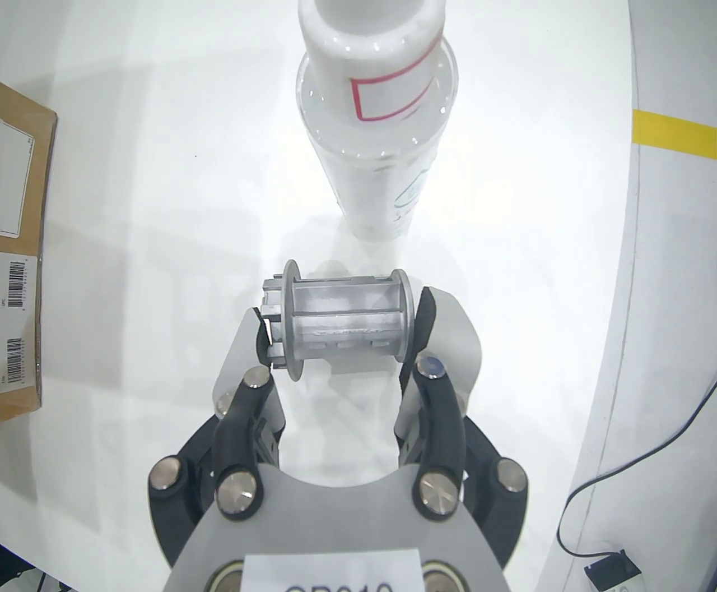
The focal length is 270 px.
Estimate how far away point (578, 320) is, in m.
0.146
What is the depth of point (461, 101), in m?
0.151
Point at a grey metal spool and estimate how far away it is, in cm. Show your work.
Position in the image: (347, 321)
Opposite edges: (267, 324), (413, 298)
Apparent size = √((413 − 267)² + (324 − 298)²) = 148 px
Real size ≈ 5.9 cm
Distance from the camera = focal length × real size / apparent size = 270 × 5.9 / 148 = 10.8 cm
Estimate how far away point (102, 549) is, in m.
0.193
